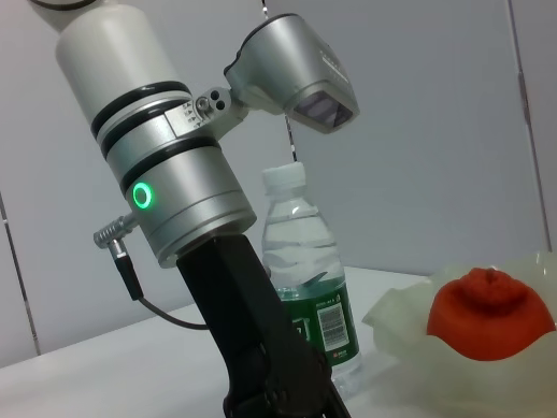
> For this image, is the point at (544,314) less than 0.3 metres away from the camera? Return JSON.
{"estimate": false}
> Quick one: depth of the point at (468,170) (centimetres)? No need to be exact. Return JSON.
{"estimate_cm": 69}
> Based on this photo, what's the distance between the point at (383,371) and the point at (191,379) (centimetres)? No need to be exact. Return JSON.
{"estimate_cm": 18}
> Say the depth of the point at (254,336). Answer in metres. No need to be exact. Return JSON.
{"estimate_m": 0.33}
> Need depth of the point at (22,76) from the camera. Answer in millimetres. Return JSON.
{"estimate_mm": 804}
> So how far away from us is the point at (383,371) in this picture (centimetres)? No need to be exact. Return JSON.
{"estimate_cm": 53}
